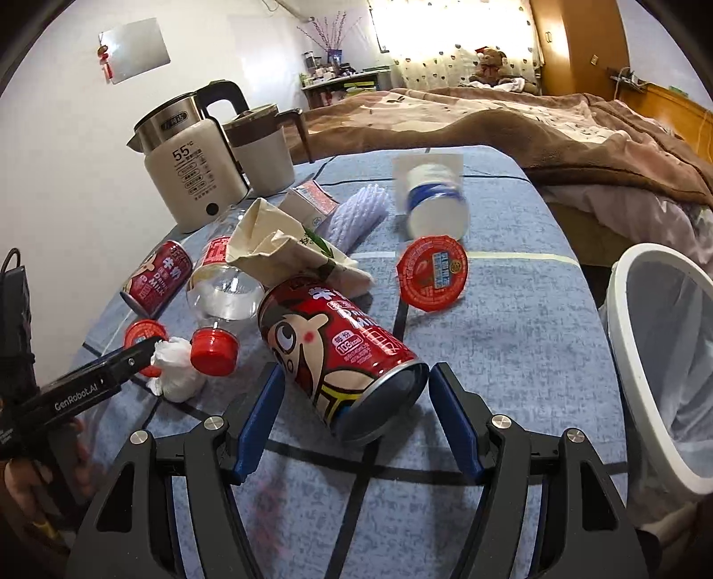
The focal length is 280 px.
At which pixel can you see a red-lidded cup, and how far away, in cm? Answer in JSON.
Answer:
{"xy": [433, 271], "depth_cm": 15.6}

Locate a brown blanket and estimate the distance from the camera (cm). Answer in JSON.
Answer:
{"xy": [534, 129], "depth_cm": 40.6}

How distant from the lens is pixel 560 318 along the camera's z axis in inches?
5.36

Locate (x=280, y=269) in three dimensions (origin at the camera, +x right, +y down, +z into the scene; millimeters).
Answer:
(-39, -16, 138)

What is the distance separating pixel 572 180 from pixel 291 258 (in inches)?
22.14

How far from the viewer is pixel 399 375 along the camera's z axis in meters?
0.10

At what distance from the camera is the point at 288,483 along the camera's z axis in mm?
112

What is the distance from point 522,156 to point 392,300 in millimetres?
491

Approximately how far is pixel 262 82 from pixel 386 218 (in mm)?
2071

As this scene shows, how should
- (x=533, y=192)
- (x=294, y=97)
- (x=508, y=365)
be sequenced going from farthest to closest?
(x=294, y=97) → (x=533, y=192) → (x=508, y=365)

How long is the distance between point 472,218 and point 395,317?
12.6 cm

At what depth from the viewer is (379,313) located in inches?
6.91

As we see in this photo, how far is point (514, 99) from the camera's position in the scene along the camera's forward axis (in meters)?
1.11

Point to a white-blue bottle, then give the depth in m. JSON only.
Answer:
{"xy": [434, 199], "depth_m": 0.177}

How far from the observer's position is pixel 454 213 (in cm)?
18.3

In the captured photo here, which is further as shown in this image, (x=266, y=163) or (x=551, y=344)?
(x=266, y=163)

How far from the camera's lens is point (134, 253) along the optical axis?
37.15 inches

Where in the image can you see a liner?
(664, 330)

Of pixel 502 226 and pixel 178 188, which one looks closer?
pixel 502 226

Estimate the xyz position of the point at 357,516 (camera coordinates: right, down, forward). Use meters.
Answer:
(0.001, 0.098, 0.096)

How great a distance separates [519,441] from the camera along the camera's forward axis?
0.207 ft
